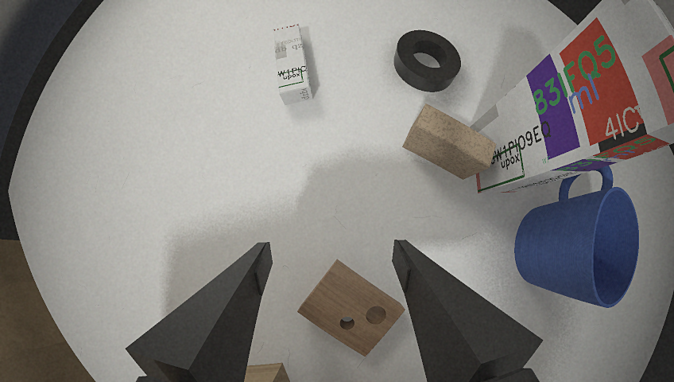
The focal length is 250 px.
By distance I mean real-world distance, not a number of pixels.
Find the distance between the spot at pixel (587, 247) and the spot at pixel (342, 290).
6.5 inches
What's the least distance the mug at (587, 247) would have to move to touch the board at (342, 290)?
4.3 inches
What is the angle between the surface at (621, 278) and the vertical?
1 degree
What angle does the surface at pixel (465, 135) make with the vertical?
90 degrees
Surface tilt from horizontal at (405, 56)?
0 degrees
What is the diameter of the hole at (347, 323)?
0.4 inches
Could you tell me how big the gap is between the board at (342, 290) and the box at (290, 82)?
5.2 inches
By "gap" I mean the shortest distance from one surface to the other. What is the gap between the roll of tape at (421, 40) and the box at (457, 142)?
1.6 inches
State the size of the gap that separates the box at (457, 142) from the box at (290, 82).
3.3 inches
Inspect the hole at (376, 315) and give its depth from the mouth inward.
0.3 inches
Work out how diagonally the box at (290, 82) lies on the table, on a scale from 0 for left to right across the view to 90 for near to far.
79 degrees
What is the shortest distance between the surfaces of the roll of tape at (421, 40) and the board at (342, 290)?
6.2 inches
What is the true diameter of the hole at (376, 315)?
0.6 inches
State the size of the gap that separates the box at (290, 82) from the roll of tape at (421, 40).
3.1 inches
